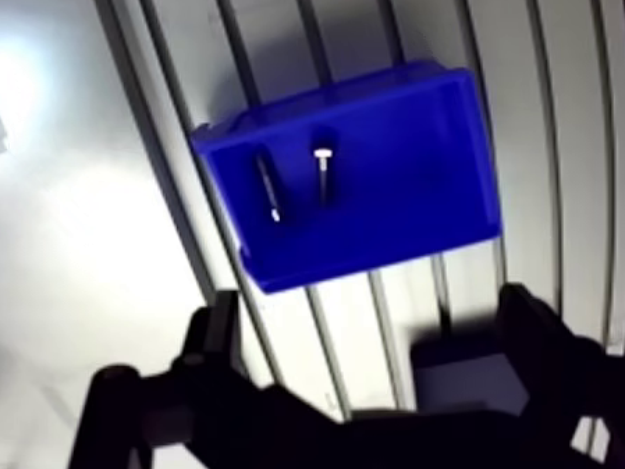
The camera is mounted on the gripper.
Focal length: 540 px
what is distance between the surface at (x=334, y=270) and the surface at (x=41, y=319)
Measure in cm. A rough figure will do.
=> Around 27 cm.
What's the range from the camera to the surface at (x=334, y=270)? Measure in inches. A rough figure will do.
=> Depth: 13 in.
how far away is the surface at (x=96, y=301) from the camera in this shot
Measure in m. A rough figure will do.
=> That's 0.41 m.
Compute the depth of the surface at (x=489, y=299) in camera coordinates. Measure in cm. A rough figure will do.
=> Depth: 42 cm.
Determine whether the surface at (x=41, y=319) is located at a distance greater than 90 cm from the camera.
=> no
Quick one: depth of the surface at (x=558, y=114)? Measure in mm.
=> 346 mm or so.
